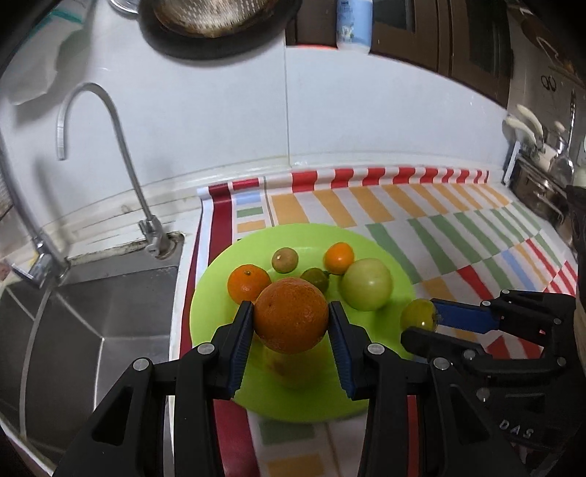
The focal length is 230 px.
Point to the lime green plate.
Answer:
(397, 278)

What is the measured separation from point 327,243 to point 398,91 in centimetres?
31.2

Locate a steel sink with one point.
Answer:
(73, 330)

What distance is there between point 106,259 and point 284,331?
1.230 feet

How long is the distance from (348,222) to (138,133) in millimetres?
356

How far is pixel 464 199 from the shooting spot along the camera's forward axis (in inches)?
14.67

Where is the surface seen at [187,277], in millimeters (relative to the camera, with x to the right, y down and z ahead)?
(-124, 34, 251)

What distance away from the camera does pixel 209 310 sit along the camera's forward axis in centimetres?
19.7

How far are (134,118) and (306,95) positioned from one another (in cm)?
26.9

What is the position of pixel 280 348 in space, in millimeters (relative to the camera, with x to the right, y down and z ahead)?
(-5, 46, 99)

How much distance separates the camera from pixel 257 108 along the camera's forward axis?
28.7 centimetres

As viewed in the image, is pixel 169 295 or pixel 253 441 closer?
pixel 253 441

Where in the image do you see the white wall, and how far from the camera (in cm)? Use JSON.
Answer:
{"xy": [210, 98], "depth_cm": 25.8}

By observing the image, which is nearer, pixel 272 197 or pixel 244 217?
pixel 244 217

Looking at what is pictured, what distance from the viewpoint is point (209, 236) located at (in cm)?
30.3

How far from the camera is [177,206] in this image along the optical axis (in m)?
0.347

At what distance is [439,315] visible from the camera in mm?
120

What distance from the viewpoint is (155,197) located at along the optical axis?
0.329 m

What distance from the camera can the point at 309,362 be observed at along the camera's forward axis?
0.438 ft

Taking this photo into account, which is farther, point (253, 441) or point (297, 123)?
point (297, 123)

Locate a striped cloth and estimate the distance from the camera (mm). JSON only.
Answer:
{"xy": [457, 235], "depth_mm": 290}
